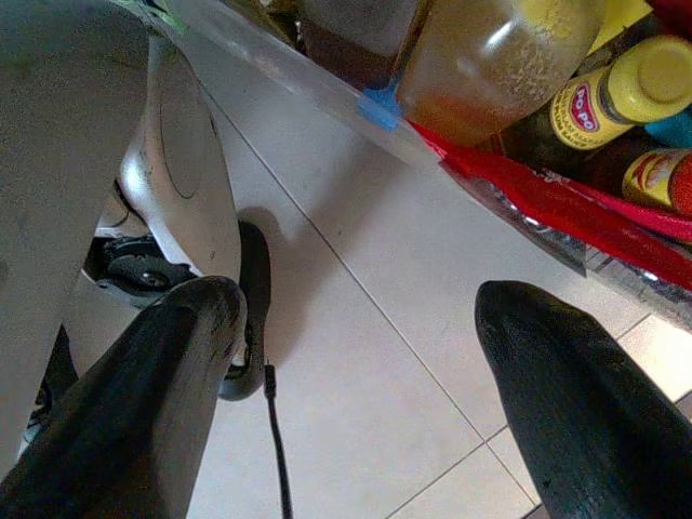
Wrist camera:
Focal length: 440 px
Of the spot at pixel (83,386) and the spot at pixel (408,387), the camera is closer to the spot at pixel (83,386).
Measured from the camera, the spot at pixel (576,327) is 71mm away.
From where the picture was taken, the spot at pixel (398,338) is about 595mm away.
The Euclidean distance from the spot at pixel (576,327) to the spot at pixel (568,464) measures 20mm.
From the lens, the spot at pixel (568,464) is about 67mm away.
